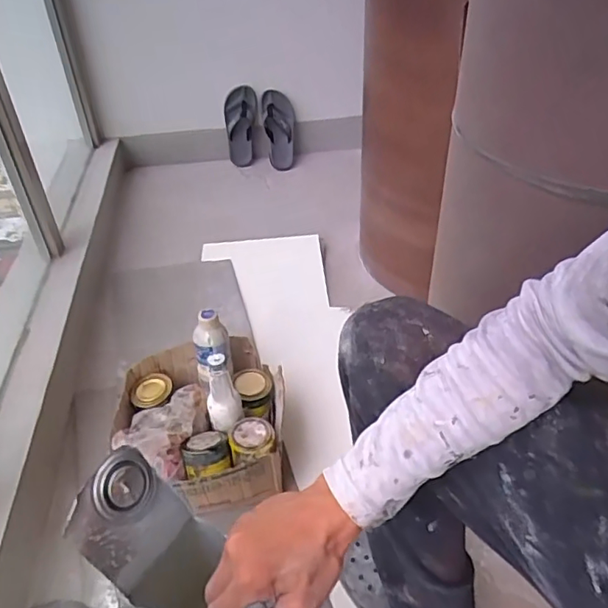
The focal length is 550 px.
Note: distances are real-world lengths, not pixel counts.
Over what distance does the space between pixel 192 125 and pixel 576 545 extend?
2120 mm

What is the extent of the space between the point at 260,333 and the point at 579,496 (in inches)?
43.19

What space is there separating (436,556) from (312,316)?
3.130ft

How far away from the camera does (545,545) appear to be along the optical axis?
431 millimetres

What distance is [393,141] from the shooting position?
1.383 m

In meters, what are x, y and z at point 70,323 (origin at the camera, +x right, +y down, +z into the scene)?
(-0.477, 0.040, 1.117)

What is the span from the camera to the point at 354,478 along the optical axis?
42.0 cm

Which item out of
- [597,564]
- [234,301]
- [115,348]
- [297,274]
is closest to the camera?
[597,564]

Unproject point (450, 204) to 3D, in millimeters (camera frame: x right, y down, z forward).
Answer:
(204, -138, 760)

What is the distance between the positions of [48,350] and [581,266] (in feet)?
3.142

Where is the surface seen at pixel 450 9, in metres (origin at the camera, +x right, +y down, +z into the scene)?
(0.342, -0.686, 1.274)

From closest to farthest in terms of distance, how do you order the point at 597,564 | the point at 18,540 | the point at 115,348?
the point at 597,564 < the point at 18,540 < the point at 115,348

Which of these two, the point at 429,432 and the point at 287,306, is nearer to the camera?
the point at 429,432

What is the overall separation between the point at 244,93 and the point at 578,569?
1.708 meters

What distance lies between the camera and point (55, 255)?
119.1 cm

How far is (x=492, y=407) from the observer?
409 millimetres

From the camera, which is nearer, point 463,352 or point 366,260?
point 463,352

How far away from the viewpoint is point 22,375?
97.0 cm

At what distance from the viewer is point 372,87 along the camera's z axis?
1.237 m

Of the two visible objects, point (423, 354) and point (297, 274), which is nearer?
point (423, 354)

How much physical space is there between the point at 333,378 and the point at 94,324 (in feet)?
2.144

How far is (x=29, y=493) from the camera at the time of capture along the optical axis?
90.7 centimetres

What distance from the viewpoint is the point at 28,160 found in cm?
102.9
